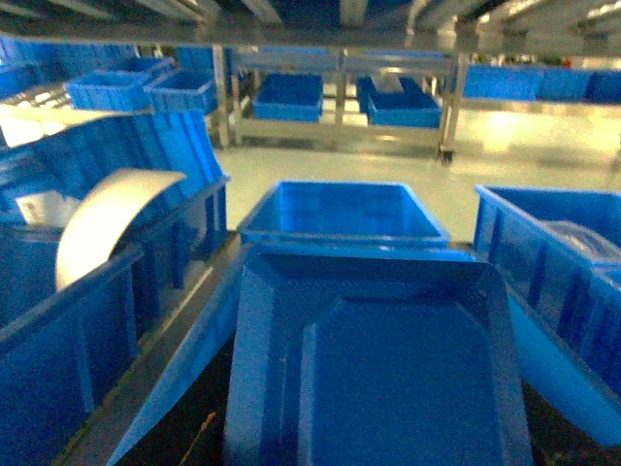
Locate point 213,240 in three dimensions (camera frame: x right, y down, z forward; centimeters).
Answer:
(-24.2, -0.4, 89.0)

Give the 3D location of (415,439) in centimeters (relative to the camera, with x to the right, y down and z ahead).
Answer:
(1.5, 3.0, 5.9)

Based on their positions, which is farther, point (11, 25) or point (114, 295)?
point (11, 25)

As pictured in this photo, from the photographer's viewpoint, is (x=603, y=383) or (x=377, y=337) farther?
(x=603, y=383)

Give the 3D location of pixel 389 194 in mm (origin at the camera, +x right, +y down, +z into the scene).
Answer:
(168, -115, 946)

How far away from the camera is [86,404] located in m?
0.429

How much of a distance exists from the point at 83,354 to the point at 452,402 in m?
0.453

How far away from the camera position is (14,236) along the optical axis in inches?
20.55

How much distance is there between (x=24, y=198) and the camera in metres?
0.567

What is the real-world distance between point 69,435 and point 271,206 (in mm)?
538

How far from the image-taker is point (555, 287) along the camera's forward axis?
1.981 feet

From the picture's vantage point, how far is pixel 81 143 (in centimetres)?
53.7

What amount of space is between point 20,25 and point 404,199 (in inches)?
33.90

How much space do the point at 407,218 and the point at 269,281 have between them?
0.803 meters

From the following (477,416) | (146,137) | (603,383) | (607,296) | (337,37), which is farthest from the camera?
(337,37)

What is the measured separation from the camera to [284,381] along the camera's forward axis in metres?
0.061

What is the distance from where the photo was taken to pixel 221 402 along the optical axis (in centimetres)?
6.2

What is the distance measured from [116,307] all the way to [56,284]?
86 mm

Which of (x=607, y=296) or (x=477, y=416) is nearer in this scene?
(x=477, y=416)

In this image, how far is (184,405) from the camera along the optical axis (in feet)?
0.206

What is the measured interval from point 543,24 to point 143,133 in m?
0.720

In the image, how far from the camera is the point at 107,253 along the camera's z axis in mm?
462

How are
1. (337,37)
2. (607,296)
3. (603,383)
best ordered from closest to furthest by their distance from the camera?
(603,383)
(607,296)
(337,37)
